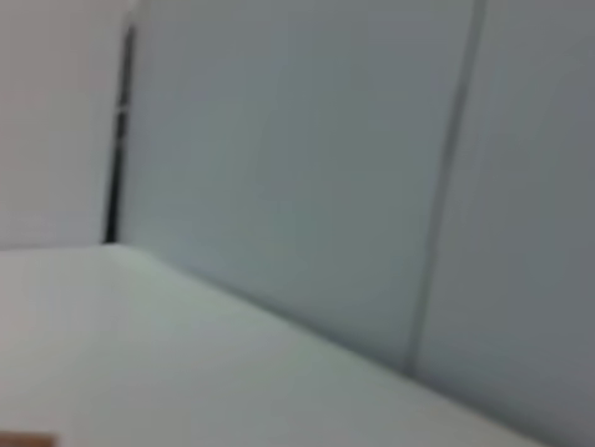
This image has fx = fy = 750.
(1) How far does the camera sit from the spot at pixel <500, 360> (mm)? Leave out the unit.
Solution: 512
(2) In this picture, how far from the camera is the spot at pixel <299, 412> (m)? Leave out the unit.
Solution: 0.472
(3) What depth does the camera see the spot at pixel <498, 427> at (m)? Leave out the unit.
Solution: 0.497
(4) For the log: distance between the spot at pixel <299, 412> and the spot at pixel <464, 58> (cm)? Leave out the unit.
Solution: 26.1
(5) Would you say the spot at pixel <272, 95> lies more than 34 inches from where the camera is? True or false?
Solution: false
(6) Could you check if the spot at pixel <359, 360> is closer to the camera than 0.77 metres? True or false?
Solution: true
